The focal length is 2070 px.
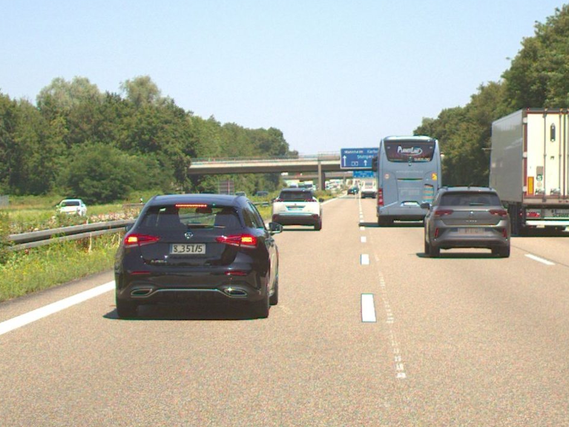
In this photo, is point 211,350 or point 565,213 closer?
point 211,350

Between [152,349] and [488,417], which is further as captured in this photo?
[152,349]

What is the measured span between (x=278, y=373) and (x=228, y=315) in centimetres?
761

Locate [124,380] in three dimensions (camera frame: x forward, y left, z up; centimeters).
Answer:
(1639, 126, -131)

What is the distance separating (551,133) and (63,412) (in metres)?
49.7

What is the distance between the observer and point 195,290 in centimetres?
2177

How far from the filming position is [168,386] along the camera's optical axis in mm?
15788

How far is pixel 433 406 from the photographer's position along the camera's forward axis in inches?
566

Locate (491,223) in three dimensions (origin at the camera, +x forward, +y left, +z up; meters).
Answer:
(43.23, -4.33, -0.22)

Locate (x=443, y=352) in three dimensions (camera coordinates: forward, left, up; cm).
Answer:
(1903, -146, -126)

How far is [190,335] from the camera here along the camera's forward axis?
69.1 feet

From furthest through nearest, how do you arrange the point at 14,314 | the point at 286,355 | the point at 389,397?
the point at 14,314, the point at 286,355, the point at 389,397

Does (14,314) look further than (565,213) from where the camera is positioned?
No

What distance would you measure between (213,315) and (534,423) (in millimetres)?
11405

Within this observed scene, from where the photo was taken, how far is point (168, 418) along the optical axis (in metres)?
13.6

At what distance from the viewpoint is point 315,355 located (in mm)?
18636

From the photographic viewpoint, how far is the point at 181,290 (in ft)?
71.4

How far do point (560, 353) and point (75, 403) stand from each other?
5.91 meters

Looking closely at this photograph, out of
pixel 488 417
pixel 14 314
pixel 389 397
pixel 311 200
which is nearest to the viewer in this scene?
pixel 488 417

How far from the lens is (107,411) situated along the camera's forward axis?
14.0 m

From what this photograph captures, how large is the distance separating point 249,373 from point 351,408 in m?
2.90

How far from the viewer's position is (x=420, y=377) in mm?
16509

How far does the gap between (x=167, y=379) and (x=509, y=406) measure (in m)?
3.12
